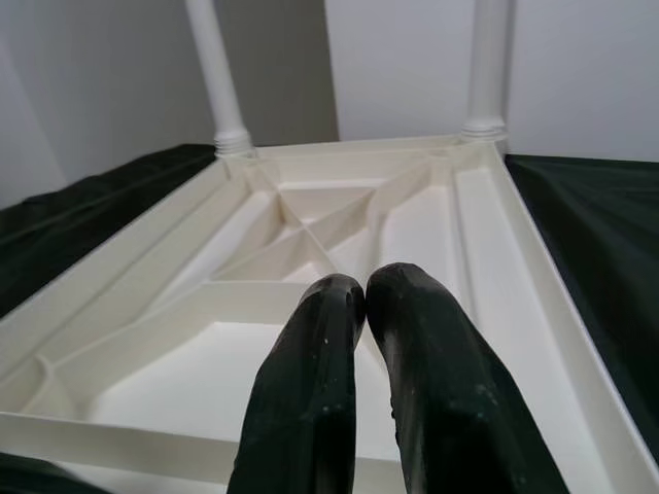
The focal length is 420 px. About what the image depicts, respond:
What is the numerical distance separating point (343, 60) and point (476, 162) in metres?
0.22

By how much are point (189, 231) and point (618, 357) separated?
0.35 metres

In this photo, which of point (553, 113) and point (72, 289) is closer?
point (72, 289)

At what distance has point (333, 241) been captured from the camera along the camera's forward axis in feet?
1.21

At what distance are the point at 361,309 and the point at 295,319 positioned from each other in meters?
0.02

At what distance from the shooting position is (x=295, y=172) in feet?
1.66

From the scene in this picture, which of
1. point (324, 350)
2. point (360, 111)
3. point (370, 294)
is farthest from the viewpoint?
point (360, 111)

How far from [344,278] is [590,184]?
1.380 feet

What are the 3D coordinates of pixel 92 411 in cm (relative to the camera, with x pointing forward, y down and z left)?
(22.7, 9.4, 12.9)

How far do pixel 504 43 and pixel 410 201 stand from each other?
0.19 metres

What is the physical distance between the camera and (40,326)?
27.2cm

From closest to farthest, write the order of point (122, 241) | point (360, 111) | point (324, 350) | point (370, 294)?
point (324, 350), point (370, 294), point (122, 241), point (360, 111)

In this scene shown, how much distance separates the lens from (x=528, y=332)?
0.24 m

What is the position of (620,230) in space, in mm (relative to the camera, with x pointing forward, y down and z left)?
(335, -7, -237)

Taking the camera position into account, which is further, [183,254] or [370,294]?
[183,254]

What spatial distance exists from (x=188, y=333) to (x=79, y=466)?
0.09 meters

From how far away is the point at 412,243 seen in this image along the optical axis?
13.75 inches

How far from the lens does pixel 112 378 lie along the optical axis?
9.63 inches

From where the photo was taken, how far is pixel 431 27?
0.46 m

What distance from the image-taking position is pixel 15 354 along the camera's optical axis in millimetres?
253

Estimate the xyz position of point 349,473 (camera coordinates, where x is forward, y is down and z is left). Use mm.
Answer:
(65, 37, -3)

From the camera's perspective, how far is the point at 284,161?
1.662ft

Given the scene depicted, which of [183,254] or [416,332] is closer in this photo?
[416,332]
